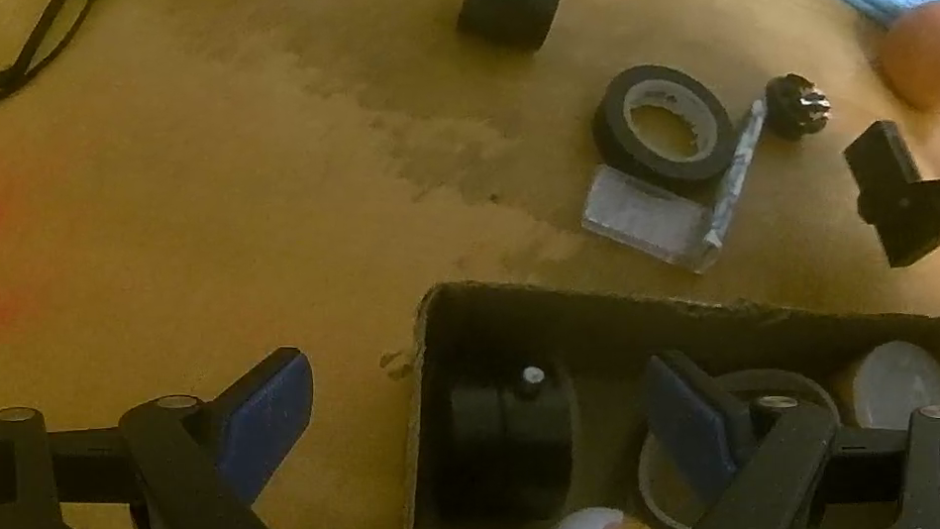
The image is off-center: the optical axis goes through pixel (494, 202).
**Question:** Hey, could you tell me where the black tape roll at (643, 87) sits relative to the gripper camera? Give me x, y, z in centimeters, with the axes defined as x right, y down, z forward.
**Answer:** (8.5, -5.7, 37.9)

